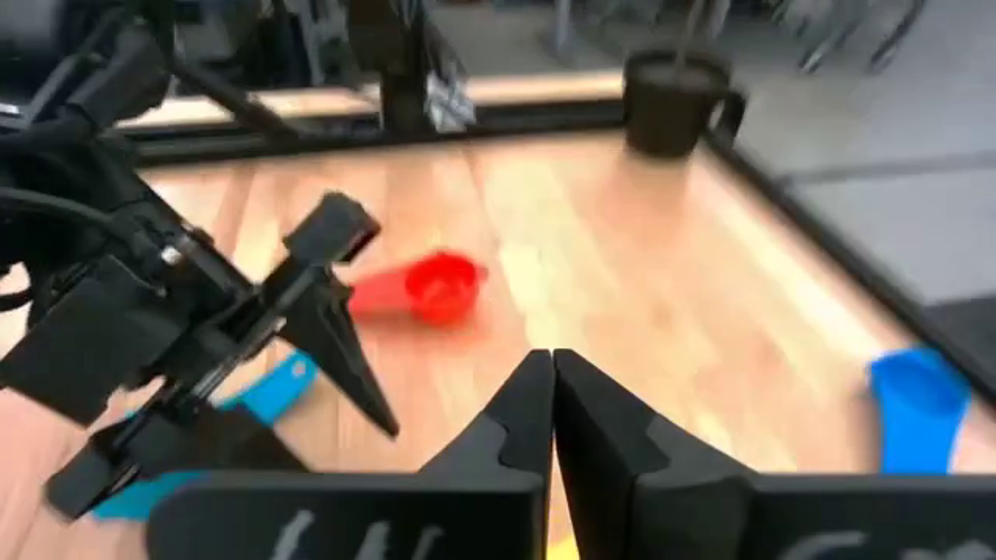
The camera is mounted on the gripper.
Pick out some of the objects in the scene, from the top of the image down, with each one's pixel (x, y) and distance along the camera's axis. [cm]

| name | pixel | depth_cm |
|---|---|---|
| black mug | [668, 109] | 53.5 |
| red measuring scoop | [439, 288] | 39.7 |
| blue plastic utensil | [923, 402] | 32.6 |

